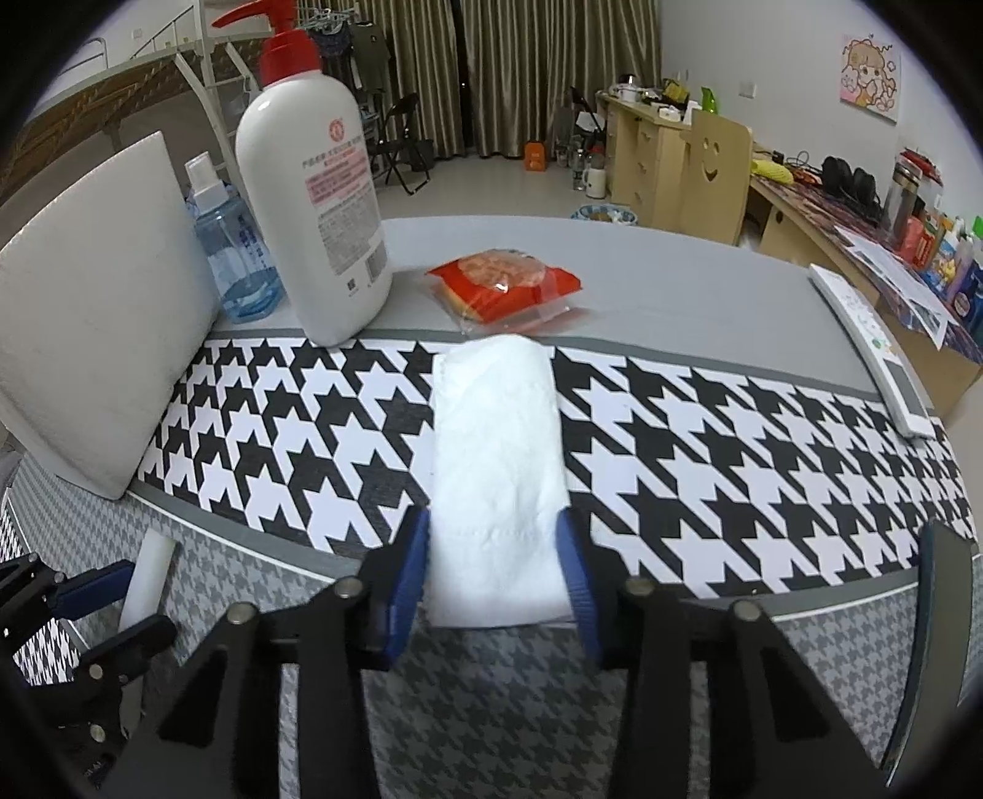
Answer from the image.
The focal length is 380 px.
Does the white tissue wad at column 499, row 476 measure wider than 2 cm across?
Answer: yes
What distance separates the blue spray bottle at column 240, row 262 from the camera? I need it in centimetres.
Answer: It's 19 cm away.
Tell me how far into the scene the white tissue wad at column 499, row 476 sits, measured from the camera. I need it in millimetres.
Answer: It's about 123 mm away.
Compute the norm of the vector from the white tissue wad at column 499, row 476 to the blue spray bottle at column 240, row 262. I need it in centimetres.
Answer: Close to 22 cm.
